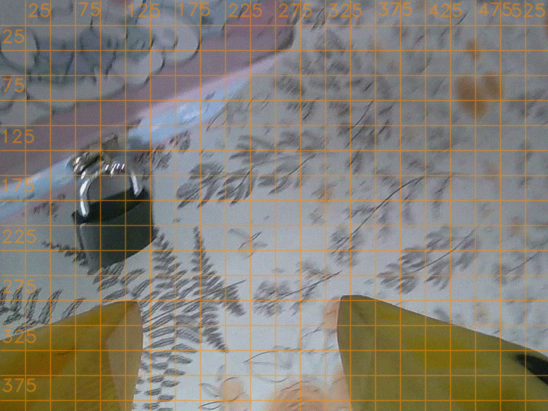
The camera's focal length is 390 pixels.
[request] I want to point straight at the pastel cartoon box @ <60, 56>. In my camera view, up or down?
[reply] Up
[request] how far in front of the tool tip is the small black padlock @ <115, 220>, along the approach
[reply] Around 60 millimeters
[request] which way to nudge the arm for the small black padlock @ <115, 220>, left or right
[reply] Left
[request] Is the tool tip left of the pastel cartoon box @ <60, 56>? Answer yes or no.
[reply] No
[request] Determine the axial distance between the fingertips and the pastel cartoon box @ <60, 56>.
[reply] Around 48 millimeters
